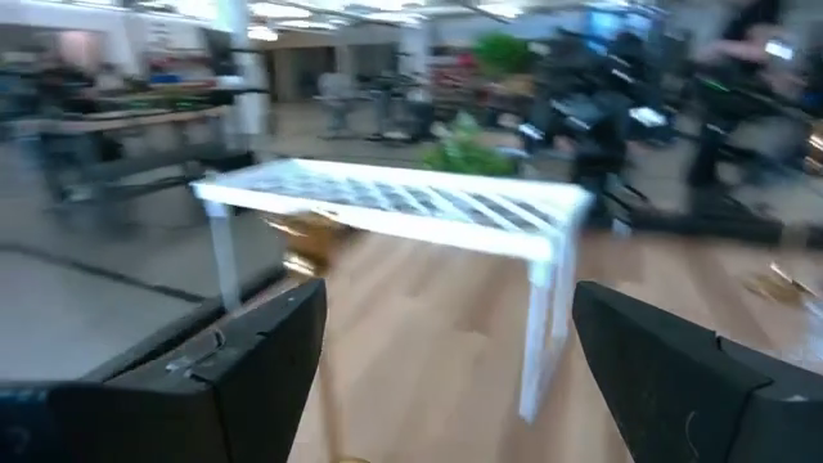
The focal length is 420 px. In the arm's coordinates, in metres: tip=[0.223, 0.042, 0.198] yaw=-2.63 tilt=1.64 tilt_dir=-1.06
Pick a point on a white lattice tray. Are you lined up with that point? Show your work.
White lattice tray: at (495, 216)
Where the gripper would land if lowered vertically: below the picture
Offset right in the picture ≈ 0.058 m
Offset up in the picture ≈ 0.240 m
Picture right, in the arm's axes = (cos(yaw), sin(yaw)) = (cos(-2.63), sin(-2.63)) = (-0.872, -0.490)
Picture up, in the arm's axes = (-sin(yaw), cos(yaw)) = (0.490, -0.872)
Move = offset right × picture right + offset up × picture up = 0.058 × (-0.872, -0.490) + 0.240 × (0.490, -0.872) = (0.067, -0.238) m
Goal = tip + move = (0.223, 0.042) + (0.067, -0.238) = (0.290, -0.196) m
Length of the move = √(0.067² + (-0.238)²) = 0.247 m
Lined up (within 0.02 m)? 0.247 ≥ 0.02, so no
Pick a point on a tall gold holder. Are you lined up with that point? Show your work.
Tall gold holder: at (313, 232)
Where the gripper would land if lowered vertically: below the picture
Offset right in the picture ≈ -0.057 m
Offset up in the picture ≈ 0.088 m
Picture right, in the arm's axes = (cos(yaw), sin(yaw)) = (cos(-2.63), sin(-2.63)) = (-0.872, -0.490)
Picture up, in the arm's axes = (-sin(yaw), cos(yaw)) = (0.490, -0.872)
Move = offset right × picture right + offset up × picture up = -0.057 × (-0.872, -0.490) + 0.088 × (0.490, -0.872) = (0.093, -0.049) m
Goal = tip + move = (0.223, 0.042) + (0.093, -0.049) = (0.316, -0.007) m
Length of the move = √(0.093² + (-0.049)²) = 0.105 m
Lined up (within 0.02 m)? 0.105 ≥ 0.02, so no
